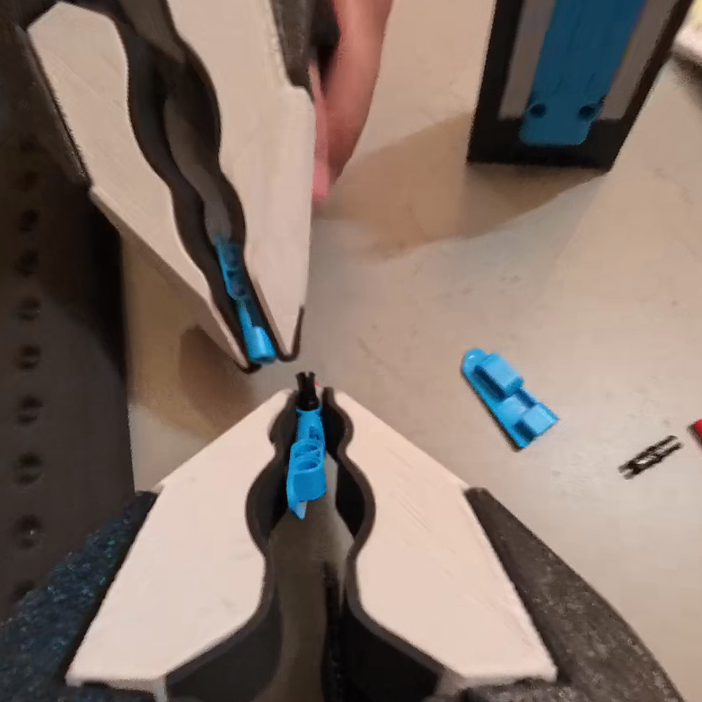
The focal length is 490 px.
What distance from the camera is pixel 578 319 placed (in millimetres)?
186

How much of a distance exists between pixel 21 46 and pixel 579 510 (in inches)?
7.94

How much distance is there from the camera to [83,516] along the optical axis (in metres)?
0.14

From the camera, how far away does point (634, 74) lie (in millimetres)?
184

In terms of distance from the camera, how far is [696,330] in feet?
0.59

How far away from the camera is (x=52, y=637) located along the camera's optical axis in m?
0.06

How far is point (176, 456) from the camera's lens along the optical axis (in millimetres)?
167

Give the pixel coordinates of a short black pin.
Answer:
(306, 390)

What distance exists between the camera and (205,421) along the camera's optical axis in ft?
0.57

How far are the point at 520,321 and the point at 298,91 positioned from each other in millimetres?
106

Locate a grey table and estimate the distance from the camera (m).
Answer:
(556, 270), 0.198 m

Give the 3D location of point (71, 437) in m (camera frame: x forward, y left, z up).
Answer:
(0.155, 0.093, -0.031)

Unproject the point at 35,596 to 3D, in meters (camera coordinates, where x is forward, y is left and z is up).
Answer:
(0.064, 0.047, -0.037)

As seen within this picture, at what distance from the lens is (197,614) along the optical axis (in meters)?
0.06
